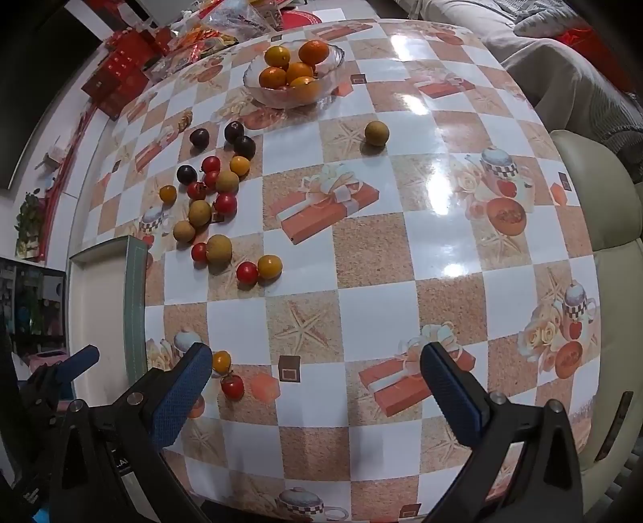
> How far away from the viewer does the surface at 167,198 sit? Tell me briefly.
From the lens, the surface at 167,198 is about 25.4 centimetres away.
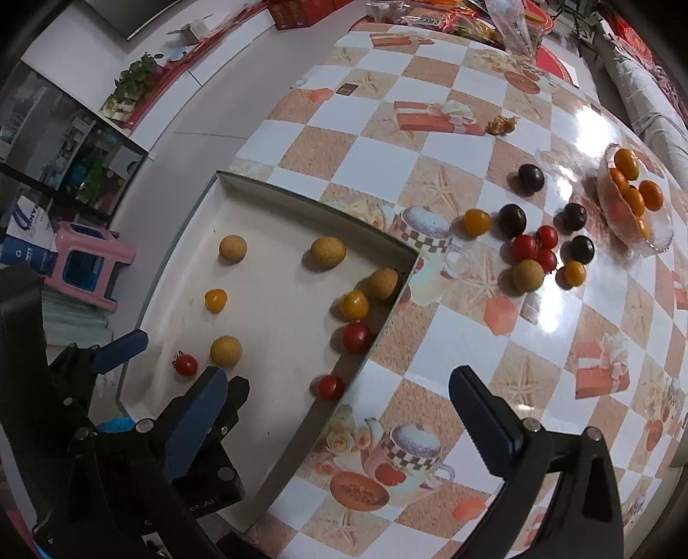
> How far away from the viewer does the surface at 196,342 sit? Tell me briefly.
From the lens, the surface at 196,342 is about 23.1 centimetres away.
